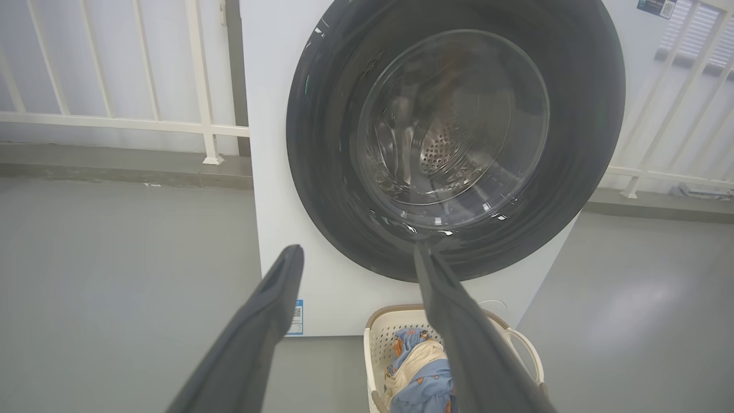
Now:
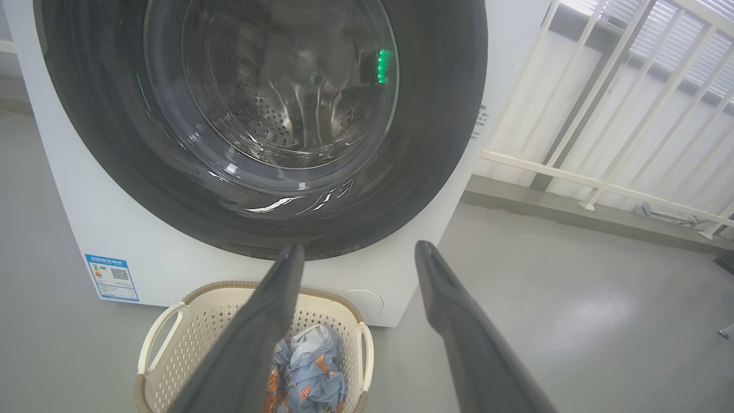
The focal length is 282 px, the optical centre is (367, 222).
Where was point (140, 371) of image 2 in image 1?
[372, 388]
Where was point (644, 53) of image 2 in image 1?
[667, 46]
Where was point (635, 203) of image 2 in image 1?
[671, 185]
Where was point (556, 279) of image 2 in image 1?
[624, 268]
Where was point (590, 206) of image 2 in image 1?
[633, 195]
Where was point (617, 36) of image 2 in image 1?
hidden
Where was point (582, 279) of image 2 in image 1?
[647, 266]
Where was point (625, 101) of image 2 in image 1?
[654, 93]
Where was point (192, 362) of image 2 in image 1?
[377, 379]
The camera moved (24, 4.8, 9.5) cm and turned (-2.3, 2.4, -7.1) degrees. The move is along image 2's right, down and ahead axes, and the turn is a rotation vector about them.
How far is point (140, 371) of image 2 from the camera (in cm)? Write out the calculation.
Same point in image 1: (372, 388)
Lens distortion: too large to triangulate
Depth by eye ≈ 33.1 cm
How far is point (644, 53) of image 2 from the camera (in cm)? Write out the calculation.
Same point in image 1: (667, 46)
Lens distortion: too large to triangulate
Depth by eye ≈ 119.1 cm
